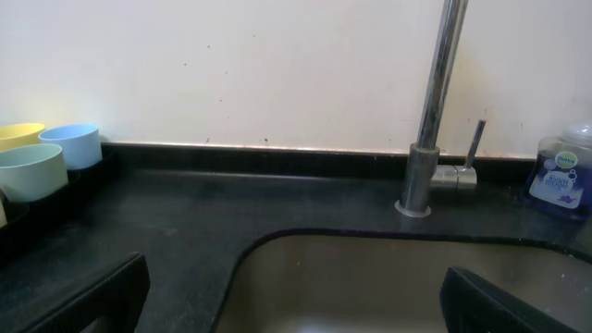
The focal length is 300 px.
- whats the distance gripper tips -> the tap
(Unit: cm)
- About 33.6 cm
